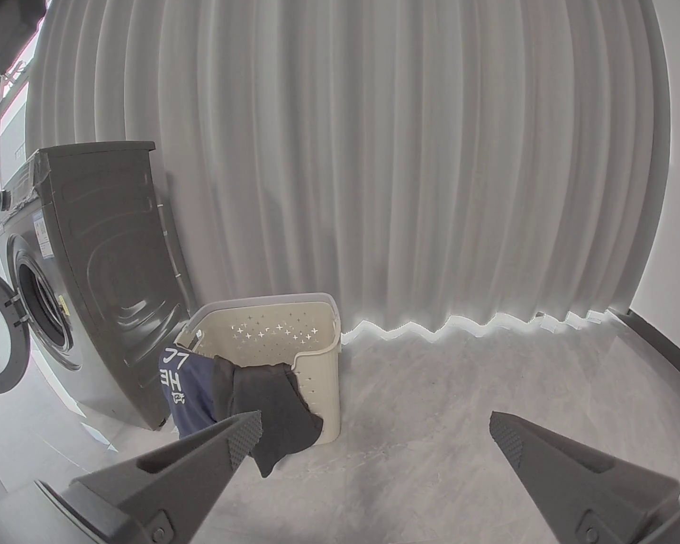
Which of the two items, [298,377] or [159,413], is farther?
[159,413]

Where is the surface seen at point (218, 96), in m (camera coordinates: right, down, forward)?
(-0.427, -0.599, 0.707)

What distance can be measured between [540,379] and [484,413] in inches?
12.15

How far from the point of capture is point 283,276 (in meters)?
1.004

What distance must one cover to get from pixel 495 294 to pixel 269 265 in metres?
0.974

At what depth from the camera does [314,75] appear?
69.8 centimetres

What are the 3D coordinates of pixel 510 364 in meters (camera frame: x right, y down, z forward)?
(0.665, 0.358, 0.782)

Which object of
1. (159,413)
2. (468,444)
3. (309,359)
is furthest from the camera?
(159,413)

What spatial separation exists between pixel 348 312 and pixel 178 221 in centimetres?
77.9

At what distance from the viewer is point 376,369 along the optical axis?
33.70 inches

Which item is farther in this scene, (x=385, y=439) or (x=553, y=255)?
(x=553, y=255)

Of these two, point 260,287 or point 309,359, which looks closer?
point 309,359

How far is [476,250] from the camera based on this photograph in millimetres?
895

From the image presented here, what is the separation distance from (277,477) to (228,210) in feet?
2.857

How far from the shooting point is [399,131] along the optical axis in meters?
0.720

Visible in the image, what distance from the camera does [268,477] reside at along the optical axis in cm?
50.4

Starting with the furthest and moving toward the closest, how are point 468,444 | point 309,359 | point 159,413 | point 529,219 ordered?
point 529,219 > point 159,413 > point 468,444 > point 309,359

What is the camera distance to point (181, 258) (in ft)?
3.027

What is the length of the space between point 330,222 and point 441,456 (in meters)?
0.820

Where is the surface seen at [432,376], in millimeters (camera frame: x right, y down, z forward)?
(328, 374, 794)

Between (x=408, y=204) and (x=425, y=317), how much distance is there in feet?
1.609

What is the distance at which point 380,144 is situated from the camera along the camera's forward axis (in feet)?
2.548

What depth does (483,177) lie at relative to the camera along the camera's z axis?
783 mm
